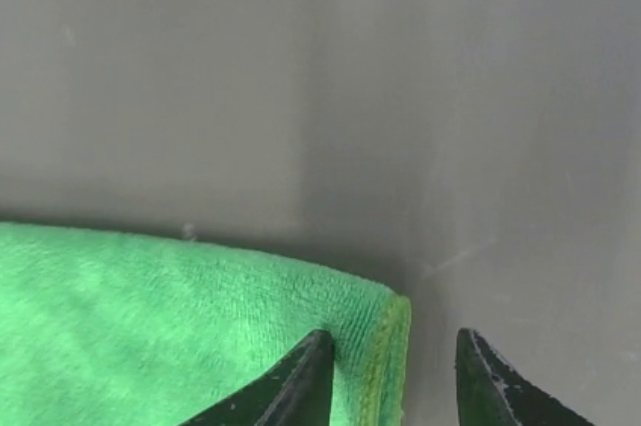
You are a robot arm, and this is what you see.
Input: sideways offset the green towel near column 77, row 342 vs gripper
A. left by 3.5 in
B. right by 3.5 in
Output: A.
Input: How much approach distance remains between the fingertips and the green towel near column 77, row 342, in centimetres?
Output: 0.9 cm
